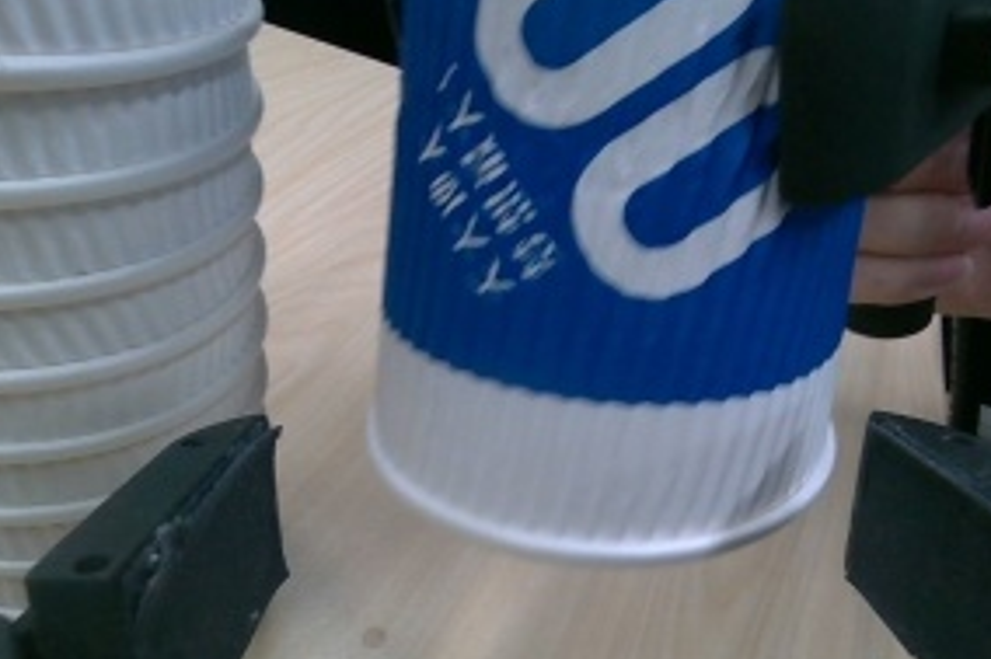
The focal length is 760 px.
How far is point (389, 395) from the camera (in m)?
0.106
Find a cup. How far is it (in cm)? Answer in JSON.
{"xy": [619, 287], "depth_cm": 8.5}
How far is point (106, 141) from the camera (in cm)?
9.8
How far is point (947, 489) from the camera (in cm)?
7.9
